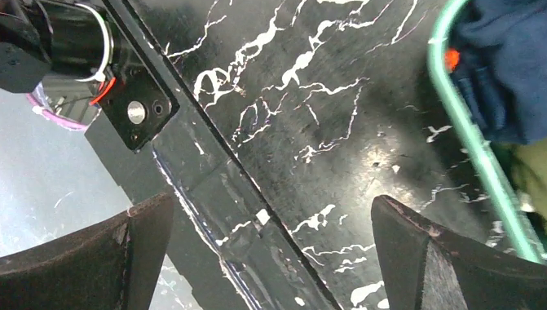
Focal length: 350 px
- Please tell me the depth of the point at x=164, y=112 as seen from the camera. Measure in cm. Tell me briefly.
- I'd say 30.8 cm.
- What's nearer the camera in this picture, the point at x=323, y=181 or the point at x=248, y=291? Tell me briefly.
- The point at x=323, y=181 is the nearer one.
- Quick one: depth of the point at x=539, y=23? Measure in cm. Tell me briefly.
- That's 12.7 cm.
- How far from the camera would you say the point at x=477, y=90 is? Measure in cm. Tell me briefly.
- 14.5 cm or so.
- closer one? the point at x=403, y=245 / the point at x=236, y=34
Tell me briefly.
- Pretty sure it's the point at x=403, y=245.
